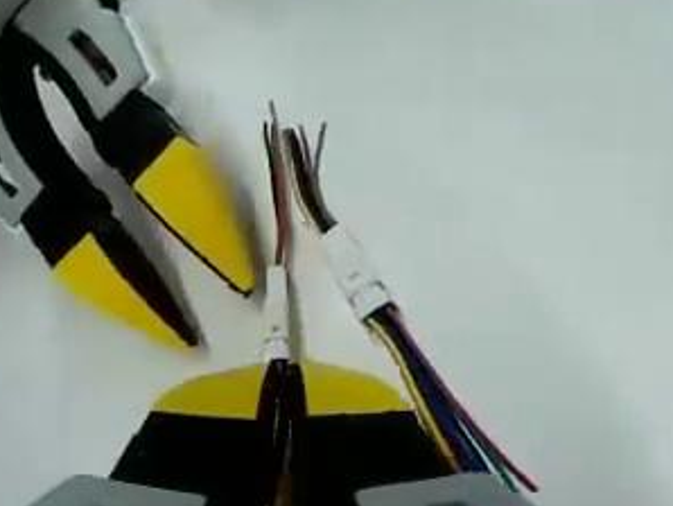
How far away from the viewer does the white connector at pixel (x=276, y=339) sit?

5.3 inches

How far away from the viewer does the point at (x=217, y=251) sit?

5.4 inches

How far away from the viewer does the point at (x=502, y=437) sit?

4.2 inches

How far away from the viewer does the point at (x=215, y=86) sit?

9.6 inches

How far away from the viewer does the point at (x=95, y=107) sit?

5.1 inches

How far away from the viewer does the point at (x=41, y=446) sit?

5.8 inches

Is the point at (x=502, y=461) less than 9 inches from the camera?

yes

